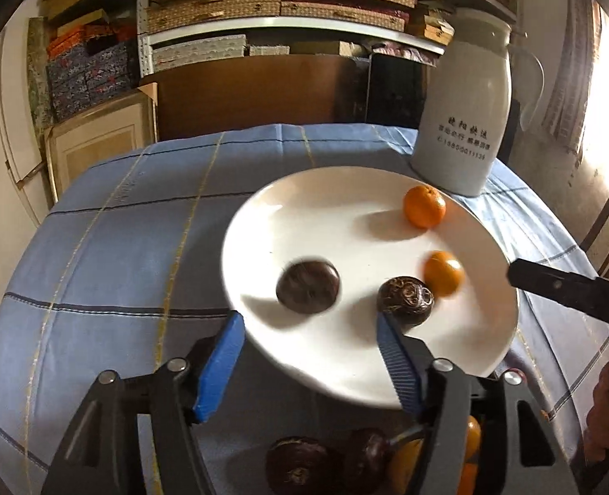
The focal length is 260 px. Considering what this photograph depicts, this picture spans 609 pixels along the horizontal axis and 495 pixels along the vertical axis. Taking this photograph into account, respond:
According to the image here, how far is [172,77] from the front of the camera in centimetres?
74.9

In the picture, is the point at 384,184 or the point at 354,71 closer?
the point at 384,184

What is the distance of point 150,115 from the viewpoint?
2.513ft

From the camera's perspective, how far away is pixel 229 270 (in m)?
0.170

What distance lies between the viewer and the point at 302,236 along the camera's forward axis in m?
0.237

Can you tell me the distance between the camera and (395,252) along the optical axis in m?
0.230

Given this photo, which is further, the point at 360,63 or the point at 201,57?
the point at 360,63

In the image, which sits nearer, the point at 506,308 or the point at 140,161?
the point at 506,308

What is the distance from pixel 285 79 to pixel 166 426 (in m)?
1.084

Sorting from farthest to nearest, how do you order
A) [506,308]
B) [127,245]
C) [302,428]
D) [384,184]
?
1. [384,184]
2. [127,245]
3. [506,308]
4. [302,428]

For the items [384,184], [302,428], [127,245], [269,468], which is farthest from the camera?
[384,184]

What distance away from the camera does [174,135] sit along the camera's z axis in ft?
2.899

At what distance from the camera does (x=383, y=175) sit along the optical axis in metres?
0.283

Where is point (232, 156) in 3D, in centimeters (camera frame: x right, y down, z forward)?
(-11.4, -14.4, 37.6)

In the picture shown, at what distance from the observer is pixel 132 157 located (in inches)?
15.26

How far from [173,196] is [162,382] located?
0.949ft

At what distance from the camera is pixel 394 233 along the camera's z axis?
0.814ft

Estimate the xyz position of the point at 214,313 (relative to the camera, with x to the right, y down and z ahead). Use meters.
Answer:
(-0.069, 0.050, 0.182)

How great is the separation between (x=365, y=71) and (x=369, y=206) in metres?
0.937

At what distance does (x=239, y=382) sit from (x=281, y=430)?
0.137 ft

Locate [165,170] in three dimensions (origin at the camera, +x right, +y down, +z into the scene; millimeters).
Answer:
(-219, -123, 347)

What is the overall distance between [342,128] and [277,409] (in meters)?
0.502

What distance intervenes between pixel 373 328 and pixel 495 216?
0.294m
